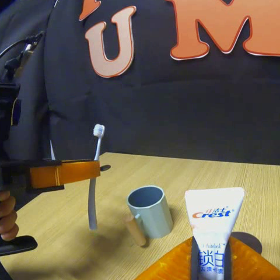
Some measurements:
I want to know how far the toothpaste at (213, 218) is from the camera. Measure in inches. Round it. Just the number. 5
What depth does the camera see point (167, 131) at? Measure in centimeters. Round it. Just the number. 64
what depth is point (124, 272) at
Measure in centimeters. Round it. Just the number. 32
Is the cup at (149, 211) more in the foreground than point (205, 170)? yep
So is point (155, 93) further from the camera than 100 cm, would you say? nope
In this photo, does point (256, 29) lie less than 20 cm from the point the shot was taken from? nope
